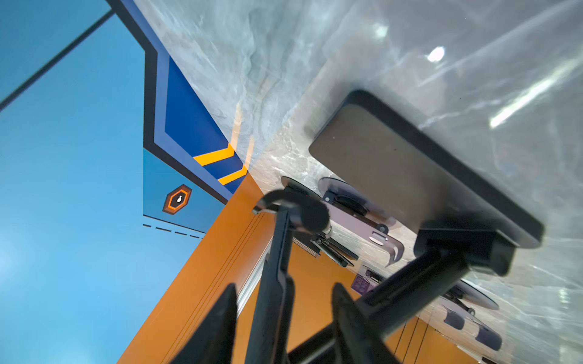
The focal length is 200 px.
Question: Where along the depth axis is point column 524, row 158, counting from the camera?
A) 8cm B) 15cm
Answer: A

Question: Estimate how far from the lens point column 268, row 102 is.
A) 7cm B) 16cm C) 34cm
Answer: B

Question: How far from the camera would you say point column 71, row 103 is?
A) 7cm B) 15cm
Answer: B

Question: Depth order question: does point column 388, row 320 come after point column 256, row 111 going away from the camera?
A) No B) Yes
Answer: A

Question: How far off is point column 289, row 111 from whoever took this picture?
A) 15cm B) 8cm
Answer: A

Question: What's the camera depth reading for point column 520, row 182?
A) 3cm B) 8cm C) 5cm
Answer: B

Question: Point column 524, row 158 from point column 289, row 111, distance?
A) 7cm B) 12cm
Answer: B

